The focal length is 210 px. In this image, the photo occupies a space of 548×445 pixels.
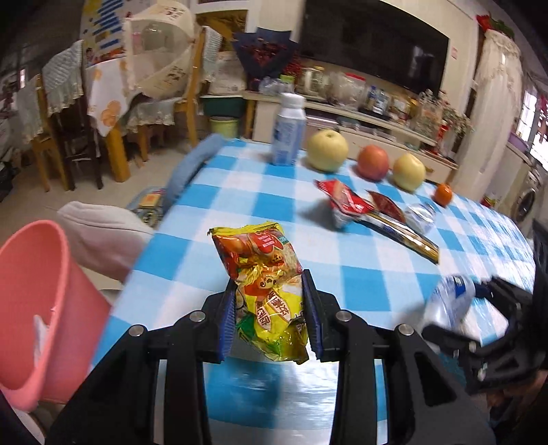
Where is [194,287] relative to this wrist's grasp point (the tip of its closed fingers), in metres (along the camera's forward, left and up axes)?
(0.051, 0.071, -0.025)

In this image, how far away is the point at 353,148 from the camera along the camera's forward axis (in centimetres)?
127.9

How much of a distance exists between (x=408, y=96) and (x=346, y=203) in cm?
169.6

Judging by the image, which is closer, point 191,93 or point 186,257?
point 186,257

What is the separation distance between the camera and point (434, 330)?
10.6 centimetres

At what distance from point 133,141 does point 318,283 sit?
169.4cm

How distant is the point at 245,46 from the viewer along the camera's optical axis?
991 millimetres

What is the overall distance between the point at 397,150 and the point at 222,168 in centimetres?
140.1

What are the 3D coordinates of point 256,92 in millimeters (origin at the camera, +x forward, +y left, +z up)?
(1141, 91, 829)

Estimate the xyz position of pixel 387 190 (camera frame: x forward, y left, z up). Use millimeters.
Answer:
(374, -236, 68)

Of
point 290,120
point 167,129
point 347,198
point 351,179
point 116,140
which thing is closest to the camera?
point 347,198

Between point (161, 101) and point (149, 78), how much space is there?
249 mm

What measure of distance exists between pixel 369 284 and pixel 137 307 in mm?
235

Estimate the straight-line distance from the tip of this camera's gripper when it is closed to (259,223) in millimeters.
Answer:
132

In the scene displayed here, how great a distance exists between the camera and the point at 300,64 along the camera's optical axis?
1.173 metres

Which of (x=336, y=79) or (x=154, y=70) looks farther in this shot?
(x=336, y=79)

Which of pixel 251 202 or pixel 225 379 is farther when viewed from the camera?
pixel 251 202

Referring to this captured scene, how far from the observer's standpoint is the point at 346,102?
3.660 feet

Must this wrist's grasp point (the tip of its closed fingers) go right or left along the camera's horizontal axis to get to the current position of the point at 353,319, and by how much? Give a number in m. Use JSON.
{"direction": "right", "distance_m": 0.033}

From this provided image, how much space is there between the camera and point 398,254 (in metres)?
0.242

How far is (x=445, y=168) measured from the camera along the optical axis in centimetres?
125.6

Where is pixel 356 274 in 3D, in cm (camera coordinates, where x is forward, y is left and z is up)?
(21.3, -9.4, -5.6)

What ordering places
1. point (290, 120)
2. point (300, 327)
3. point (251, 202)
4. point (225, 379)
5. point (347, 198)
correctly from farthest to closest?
point (290, 120), point (251, 202), point (347, 198), point (225, 379), point (300, 327)

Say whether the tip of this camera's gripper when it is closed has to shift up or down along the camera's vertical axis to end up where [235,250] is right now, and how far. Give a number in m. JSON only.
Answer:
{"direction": "up", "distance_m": 0.023}

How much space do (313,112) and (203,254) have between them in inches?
51.30

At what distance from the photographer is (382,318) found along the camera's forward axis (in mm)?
173

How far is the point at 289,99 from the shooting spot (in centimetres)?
30.8
